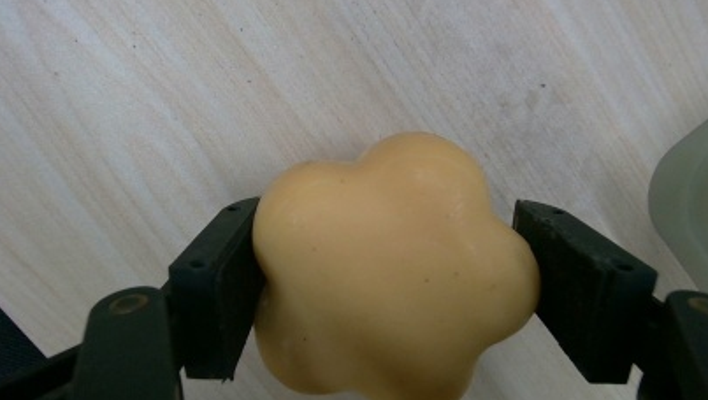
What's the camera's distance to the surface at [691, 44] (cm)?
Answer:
Roughly 11.8 cm from the viewpoint.
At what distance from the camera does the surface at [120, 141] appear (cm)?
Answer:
The surface at [120, 141] sits about 11.2 cm away.
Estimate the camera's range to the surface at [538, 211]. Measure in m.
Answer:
Close to 0.088 m.
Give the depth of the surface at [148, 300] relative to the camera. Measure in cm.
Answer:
Maybe 6.5 cm.
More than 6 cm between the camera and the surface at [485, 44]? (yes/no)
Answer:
Yes.
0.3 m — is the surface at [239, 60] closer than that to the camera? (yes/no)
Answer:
Yes.
